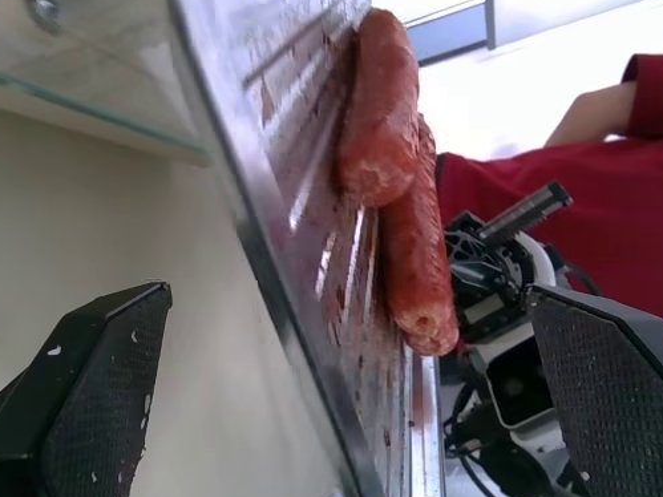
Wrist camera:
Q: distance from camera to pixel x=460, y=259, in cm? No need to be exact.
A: 24 cm
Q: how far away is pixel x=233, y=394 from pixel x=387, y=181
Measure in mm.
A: 145 mm
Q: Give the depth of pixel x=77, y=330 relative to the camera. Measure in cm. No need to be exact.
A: 7 cm
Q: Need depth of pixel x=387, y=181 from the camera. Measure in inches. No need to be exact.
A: 5 in
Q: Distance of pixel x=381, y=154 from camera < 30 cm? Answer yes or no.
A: yes
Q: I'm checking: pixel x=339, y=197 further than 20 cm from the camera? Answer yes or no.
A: no
